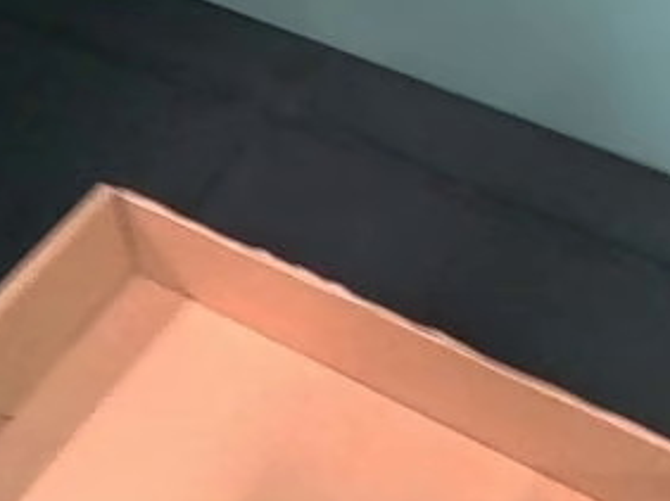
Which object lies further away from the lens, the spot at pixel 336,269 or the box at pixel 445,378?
The spot at pixel 336,269, it's more distant.
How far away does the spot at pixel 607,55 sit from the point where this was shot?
Estimated at 66.0 cm.
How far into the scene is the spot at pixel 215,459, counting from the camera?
It's 27.3 cm away.
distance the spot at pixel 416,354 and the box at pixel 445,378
Approximately 1.1 cm.
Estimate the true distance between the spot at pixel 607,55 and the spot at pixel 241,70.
Looks like 36.5 cm.
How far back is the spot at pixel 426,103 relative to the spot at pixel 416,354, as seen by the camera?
by 10.4 cm
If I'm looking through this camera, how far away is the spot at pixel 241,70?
About 38.1 cm.
